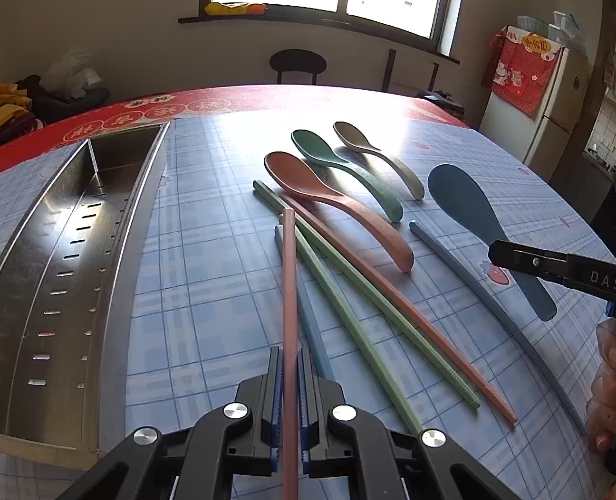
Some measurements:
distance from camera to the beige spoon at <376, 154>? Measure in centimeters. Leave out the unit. 29.3
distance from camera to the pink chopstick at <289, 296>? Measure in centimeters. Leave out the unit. 13.9
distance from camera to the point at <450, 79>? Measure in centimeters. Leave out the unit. 147.2
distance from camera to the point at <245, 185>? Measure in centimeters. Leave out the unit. 24.2
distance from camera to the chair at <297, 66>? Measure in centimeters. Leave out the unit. 110.6
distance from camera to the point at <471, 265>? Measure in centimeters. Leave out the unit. 20.8
